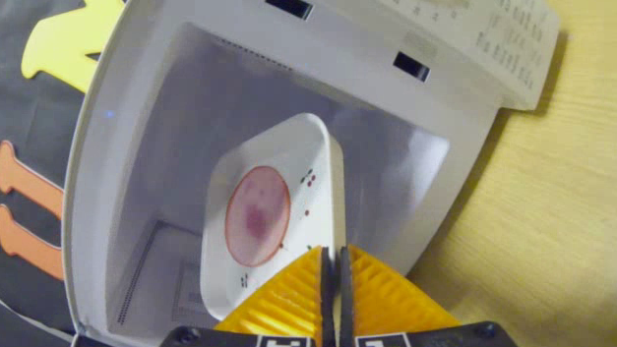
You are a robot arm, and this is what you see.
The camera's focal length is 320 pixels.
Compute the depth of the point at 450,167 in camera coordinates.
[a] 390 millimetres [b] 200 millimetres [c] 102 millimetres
b
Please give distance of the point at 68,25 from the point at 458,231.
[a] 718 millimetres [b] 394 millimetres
a
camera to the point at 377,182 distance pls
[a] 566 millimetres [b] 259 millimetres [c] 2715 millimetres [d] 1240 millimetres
b
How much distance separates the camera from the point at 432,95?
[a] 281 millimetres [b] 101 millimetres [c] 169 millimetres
c
